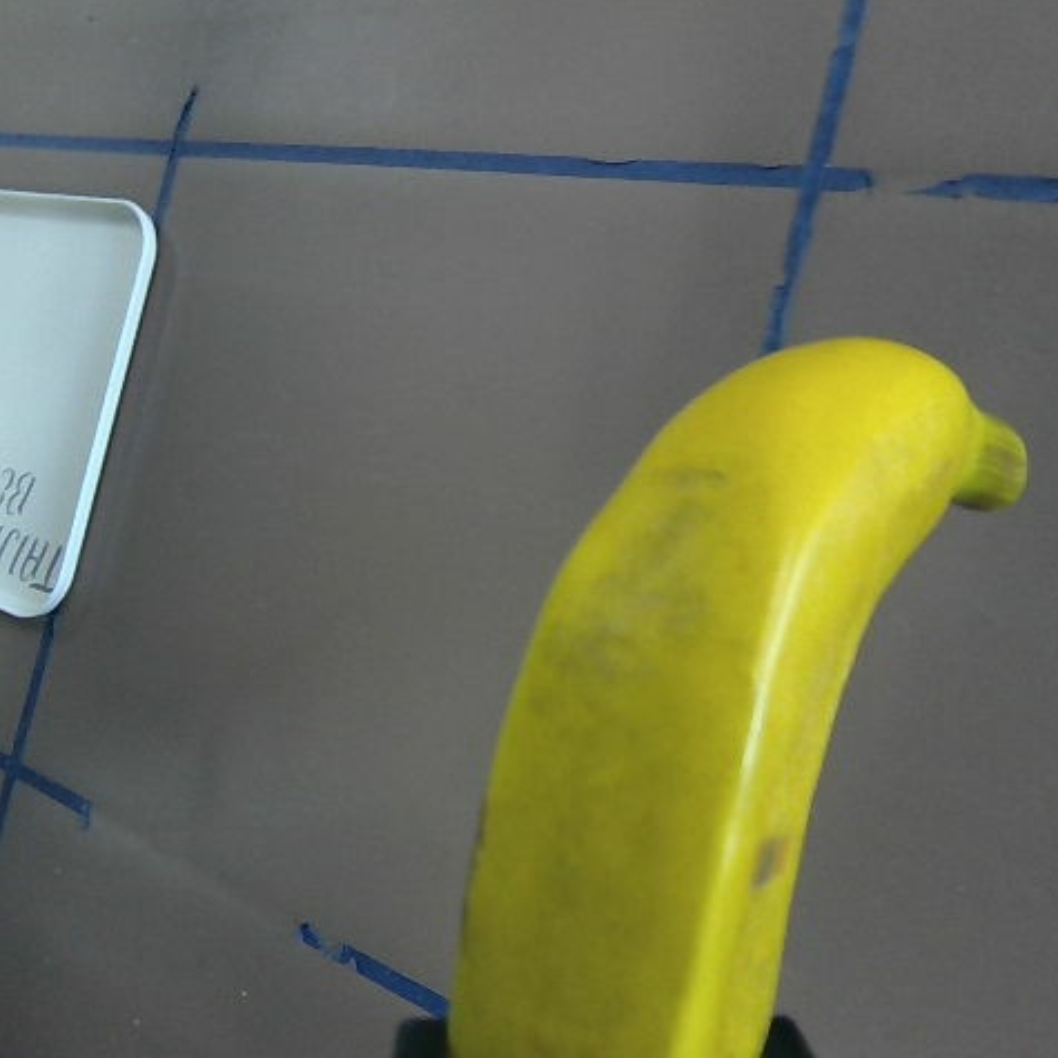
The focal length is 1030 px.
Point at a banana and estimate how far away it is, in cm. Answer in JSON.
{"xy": [709, 606], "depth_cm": 11.3}
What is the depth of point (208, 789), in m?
0.558
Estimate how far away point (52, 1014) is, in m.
0.593
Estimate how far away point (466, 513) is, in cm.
50.0
